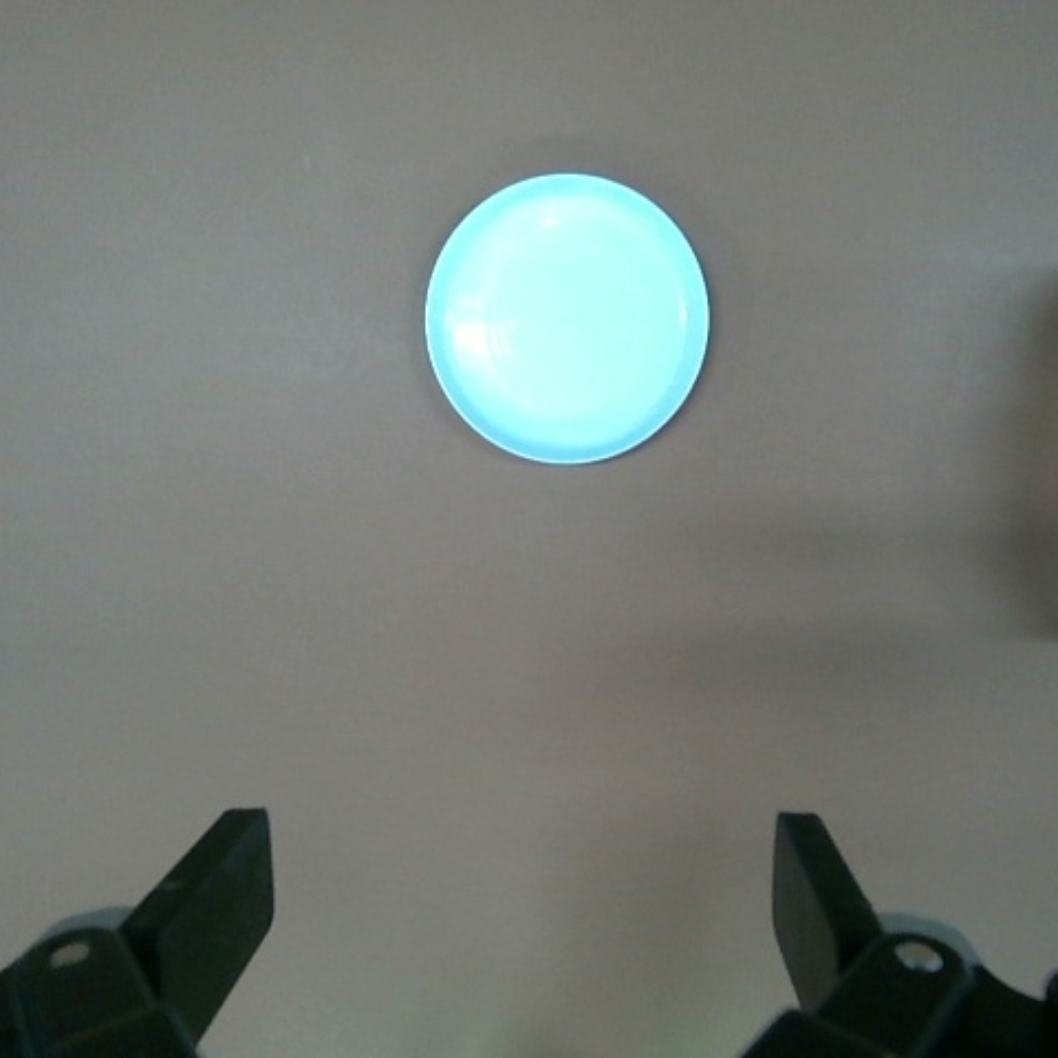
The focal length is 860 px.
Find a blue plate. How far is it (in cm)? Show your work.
Location: (565, 296)
Edge pixels: (567, 175), (567, 463)
Apparent size = 463 - 175 = 288 px
Physical size ≈ 18.6 cm
Depth = focal length * physical size / apparent size = 860 * 18.6 / 288 = 55.5 cm
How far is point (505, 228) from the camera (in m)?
0.56
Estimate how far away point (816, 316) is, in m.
0.57
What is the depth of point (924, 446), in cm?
58.4
